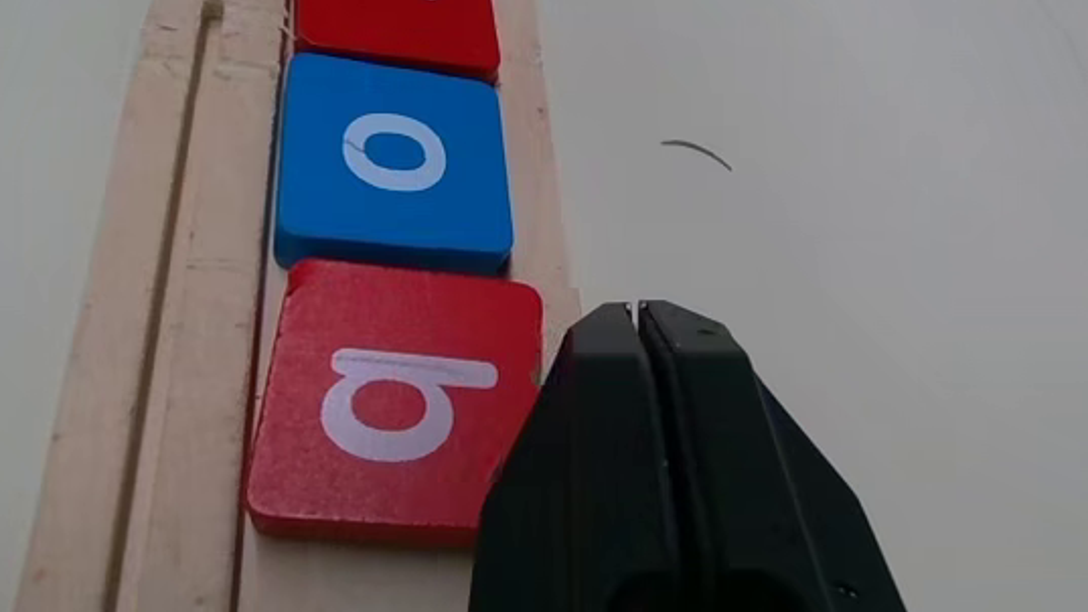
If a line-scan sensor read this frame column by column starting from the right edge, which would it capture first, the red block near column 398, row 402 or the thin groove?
the red block

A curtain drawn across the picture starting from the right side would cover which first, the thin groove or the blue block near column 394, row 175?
the blue block

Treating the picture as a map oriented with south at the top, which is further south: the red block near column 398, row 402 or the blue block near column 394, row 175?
the blue block

